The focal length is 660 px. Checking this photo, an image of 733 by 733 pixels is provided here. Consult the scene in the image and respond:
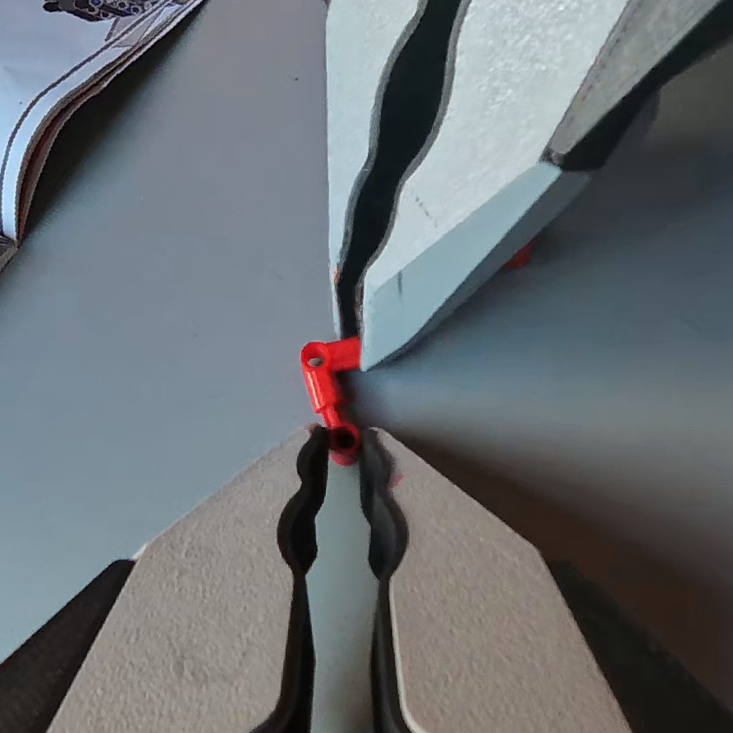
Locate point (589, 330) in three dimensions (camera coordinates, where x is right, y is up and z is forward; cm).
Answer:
(5.3, 0.6, 16.3)

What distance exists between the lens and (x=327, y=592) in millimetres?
141

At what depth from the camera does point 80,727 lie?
0.064 meters

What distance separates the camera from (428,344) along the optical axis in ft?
0.543

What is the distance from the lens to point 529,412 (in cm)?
15.6

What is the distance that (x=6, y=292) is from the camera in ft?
0.604

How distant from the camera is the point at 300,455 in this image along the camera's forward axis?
118 mm

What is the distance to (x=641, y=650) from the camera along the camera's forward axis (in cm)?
7.6

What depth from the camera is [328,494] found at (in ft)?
0.497

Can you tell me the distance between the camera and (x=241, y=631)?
7.8 centimetres
